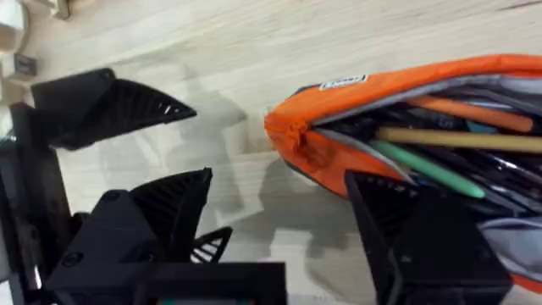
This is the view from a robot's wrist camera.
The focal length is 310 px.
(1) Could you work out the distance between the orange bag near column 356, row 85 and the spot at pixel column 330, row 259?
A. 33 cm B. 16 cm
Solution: B
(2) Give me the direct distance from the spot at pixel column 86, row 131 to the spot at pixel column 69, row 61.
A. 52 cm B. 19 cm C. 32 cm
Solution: C
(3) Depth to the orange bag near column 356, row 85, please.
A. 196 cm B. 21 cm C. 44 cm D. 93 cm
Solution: B
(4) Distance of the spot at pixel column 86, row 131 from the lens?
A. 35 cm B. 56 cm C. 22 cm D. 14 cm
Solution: C
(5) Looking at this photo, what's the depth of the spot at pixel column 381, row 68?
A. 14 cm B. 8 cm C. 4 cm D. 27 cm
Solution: D
